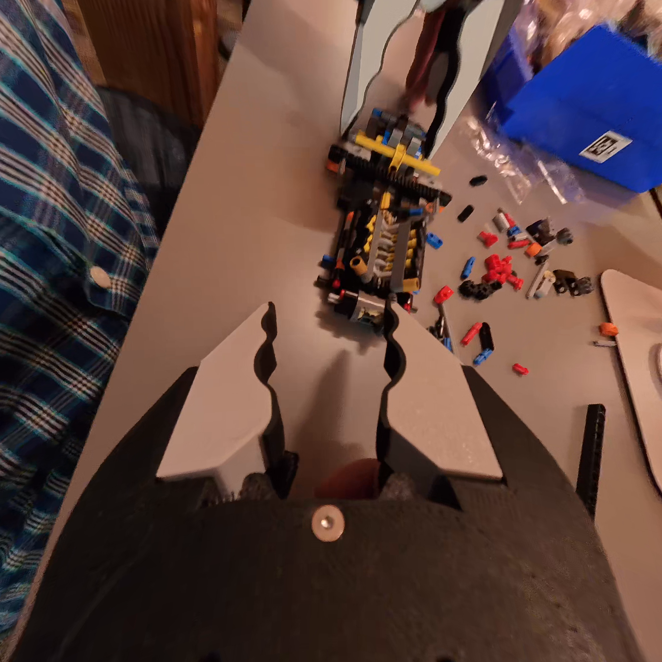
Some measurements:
(1) Is it point (647,305) or point (113,150) that's farther from the camera?
Solution: point (647,305)
(2) I'd like to know the distance between point (201,218) and point (647,305). In inches, please.
Solution: approximately 17.2in
(3) Range to point (201,218)? In inches, please.
Solution: approximately 6.8in
(4) Camera distance of point (103,268)? In inches, please.
Solution: approximately 5.7in
(5) From where this photo was taken, how far away is point (104,4)? In inches, please.
Solution: approximately 17.0in
(6) Say which is nearer to the lens: point (41,344) or point (74,451).
Solution: point (41,344)
(7) Estimate the true distance between point (113,150) and point (103,268). In inches, please.
Solution: approximately 3.0in
